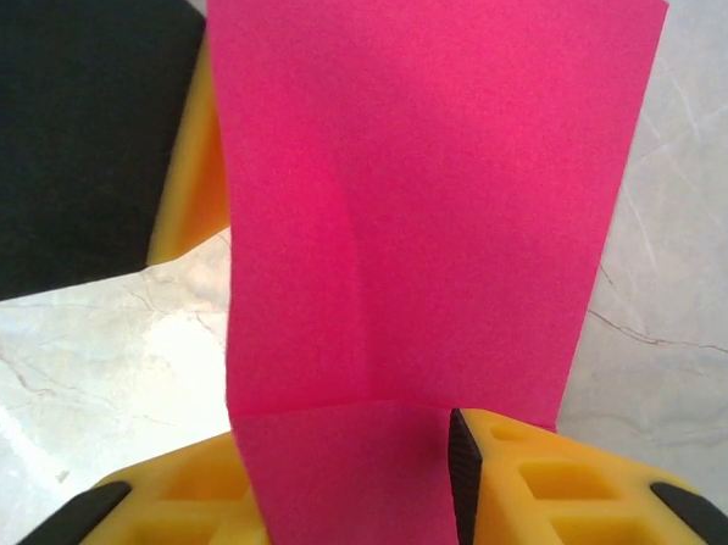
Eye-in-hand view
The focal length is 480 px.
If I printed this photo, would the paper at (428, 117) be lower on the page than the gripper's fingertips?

No

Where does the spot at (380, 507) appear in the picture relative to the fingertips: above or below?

Below

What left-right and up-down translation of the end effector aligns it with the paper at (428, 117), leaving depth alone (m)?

Right by 0.009 m and up by 0.052 m

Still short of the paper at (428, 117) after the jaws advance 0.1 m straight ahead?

No

